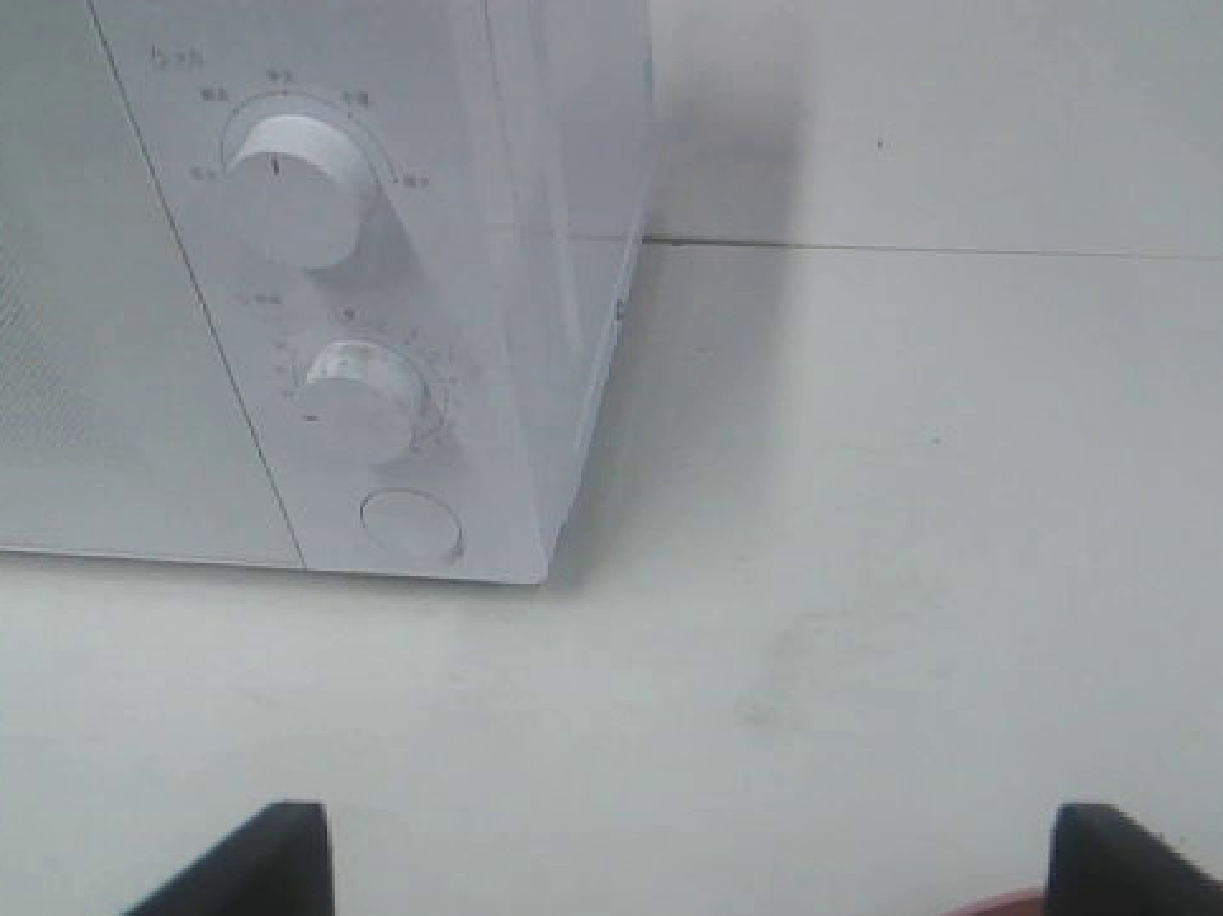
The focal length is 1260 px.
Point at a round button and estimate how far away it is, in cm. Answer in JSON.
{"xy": [300, 183], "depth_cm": 33.3}
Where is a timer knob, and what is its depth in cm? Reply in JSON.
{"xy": [369, 404], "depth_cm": 38.7}
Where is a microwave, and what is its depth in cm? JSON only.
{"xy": [255, 280], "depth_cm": 37.8}
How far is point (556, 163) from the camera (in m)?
0.43
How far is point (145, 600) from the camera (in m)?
0.49
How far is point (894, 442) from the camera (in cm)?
53.5
